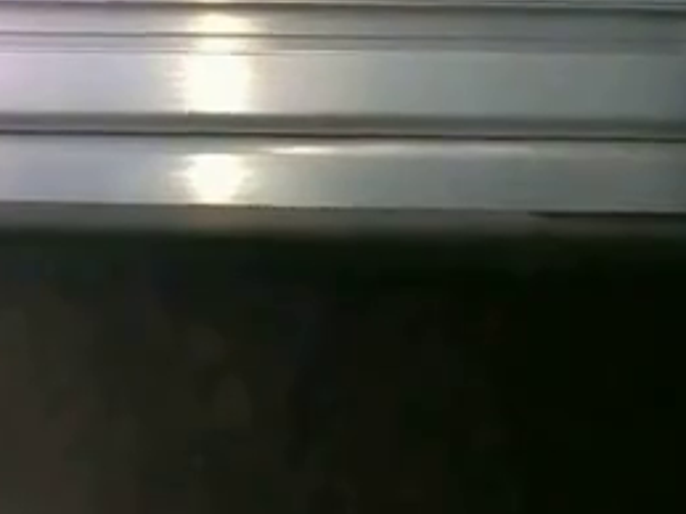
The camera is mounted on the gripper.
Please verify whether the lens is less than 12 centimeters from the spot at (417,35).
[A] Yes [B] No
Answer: B
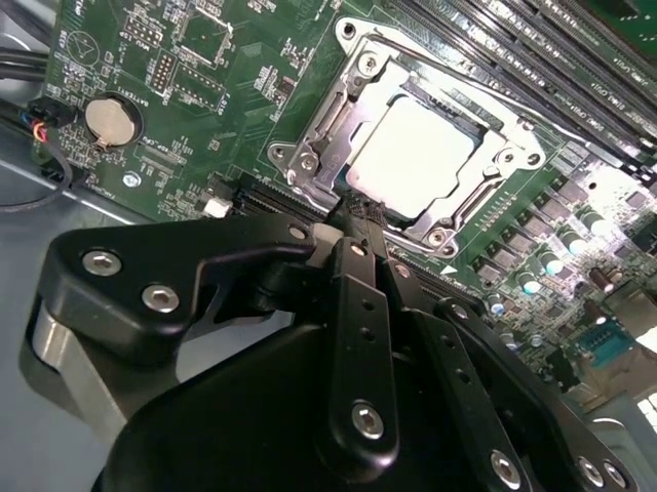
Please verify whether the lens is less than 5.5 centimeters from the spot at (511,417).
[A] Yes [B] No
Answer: B
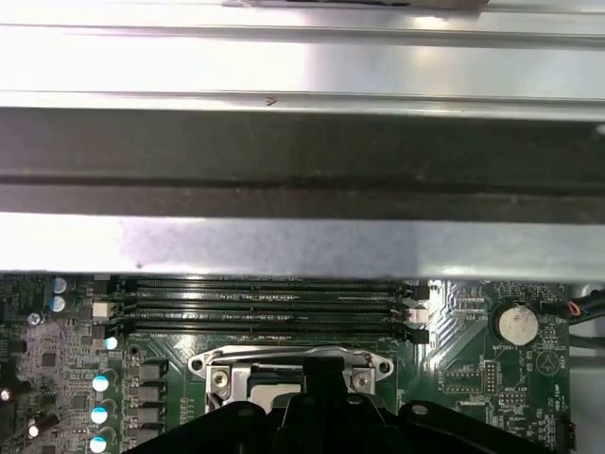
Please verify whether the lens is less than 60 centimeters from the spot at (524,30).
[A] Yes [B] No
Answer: A
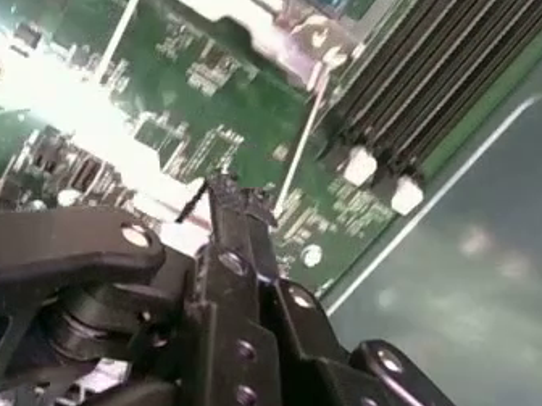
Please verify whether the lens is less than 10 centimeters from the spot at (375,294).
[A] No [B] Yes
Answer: A
